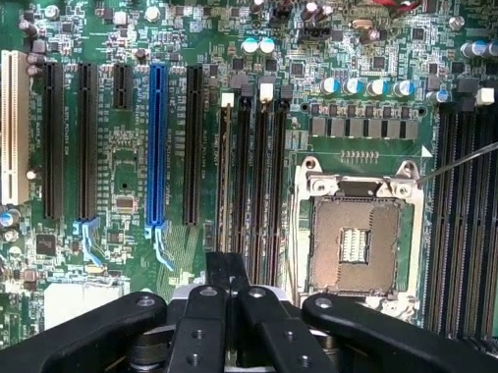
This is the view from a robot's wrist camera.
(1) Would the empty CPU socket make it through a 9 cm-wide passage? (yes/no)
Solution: yes
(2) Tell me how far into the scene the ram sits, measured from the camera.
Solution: 22.3 cm
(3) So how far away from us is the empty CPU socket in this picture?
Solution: 22.4 cm
